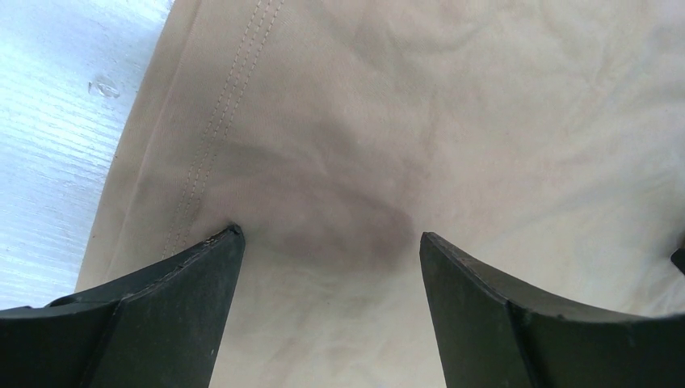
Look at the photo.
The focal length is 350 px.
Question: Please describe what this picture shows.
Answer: A tan cloth with a stitched edge lies on a pale surface, with the two dark fingers of a gripper visible at the bottom of the view.

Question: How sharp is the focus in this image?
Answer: Somewhat soft

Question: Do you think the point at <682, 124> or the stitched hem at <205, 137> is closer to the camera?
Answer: The stitched hem at <205, 137> sits closer.

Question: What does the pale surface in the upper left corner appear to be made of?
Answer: It appears to be made of wood or a wood-like material.

